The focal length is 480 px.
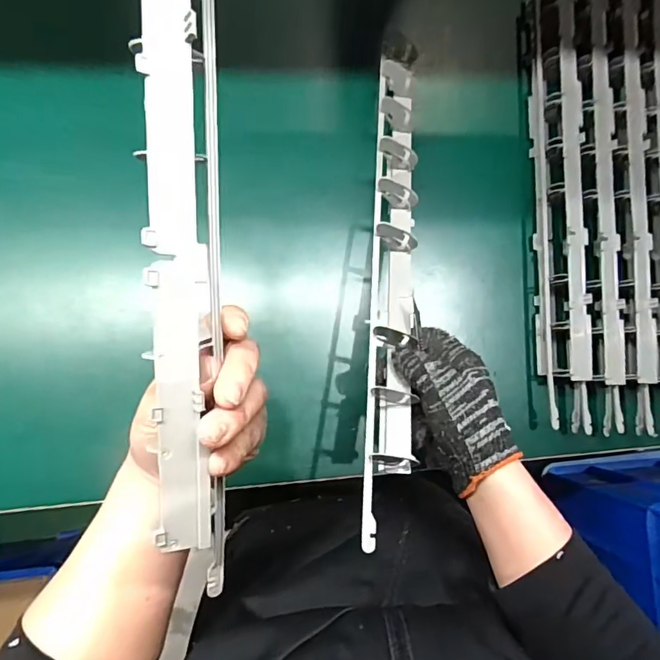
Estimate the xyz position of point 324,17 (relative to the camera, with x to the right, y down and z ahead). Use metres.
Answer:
(-0.005, -0.353, 0.554)

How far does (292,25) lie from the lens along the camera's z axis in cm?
56.4

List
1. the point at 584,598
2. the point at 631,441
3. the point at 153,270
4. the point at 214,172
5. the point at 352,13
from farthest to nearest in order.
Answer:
the point at 352,13 → the point at 631,441 → the point at 584,598 → the point at 214,172 → the point at 153,270

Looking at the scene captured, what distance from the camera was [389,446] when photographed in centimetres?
35.3

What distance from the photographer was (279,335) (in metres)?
0.489

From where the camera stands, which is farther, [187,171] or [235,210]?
[235,210]

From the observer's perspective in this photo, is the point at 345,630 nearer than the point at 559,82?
Yes

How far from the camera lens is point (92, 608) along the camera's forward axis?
29.1 cm

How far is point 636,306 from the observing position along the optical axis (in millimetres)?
446

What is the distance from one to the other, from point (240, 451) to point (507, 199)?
408 millimetres

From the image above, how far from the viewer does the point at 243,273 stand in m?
0.496

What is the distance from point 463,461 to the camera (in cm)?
33.2

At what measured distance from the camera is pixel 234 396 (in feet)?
0.766

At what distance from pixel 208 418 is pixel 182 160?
4.60 inches

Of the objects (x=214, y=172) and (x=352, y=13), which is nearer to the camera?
(x=214, y=172)

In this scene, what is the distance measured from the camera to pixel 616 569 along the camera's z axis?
1.874 feet

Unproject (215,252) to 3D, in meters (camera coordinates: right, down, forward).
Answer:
(-0.057, -0.039, 0.251)

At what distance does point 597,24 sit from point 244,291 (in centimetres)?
45.6

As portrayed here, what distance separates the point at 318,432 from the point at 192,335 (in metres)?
0.269

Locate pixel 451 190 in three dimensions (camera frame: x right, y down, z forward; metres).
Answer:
(0.135, -0.155, 0.530)

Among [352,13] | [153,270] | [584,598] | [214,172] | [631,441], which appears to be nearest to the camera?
[153,270]

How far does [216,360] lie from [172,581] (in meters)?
0.159

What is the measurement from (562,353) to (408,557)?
0.266 metres
